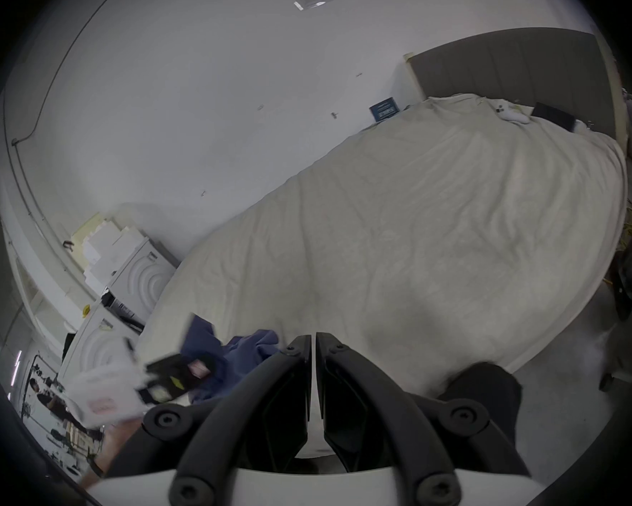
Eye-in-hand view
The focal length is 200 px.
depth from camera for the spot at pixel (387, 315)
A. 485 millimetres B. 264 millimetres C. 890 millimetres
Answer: B
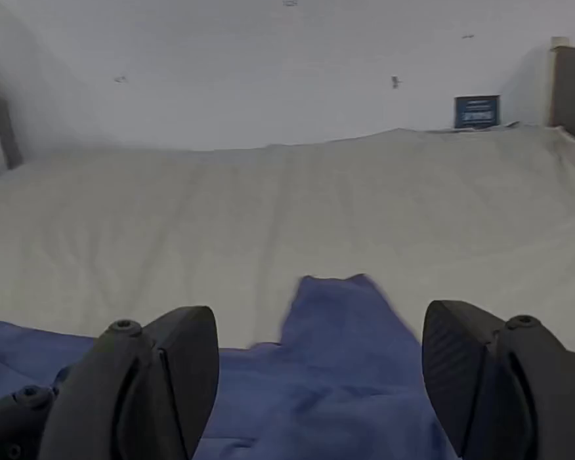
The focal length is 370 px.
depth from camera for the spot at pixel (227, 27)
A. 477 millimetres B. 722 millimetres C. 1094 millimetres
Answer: C
